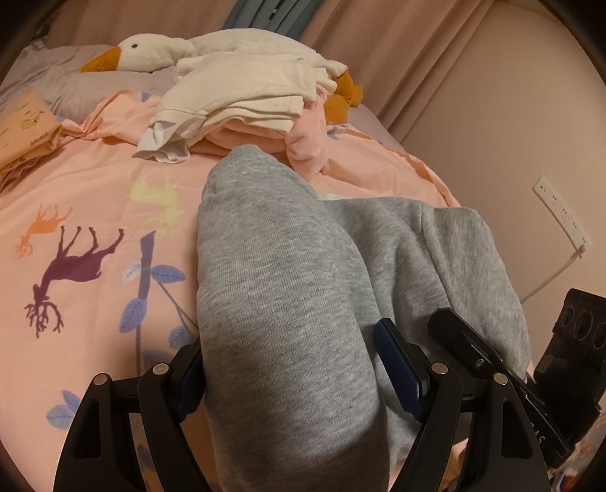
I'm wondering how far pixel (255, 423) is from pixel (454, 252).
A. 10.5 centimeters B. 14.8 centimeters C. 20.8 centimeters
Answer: B
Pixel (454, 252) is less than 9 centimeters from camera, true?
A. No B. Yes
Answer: A
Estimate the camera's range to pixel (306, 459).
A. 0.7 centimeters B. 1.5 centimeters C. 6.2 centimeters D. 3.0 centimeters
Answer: C
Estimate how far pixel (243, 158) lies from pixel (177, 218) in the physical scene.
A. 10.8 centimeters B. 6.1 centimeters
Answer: A
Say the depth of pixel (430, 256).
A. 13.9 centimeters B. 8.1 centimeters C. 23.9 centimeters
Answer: A
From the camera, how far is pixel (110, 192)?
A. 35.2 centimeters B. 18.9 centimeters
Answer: B
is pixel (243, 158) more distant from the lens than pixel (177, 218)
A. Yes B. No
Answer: B
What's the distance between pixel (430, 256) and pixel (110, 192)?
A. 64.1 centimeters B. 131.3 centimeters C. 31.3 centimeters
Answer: C
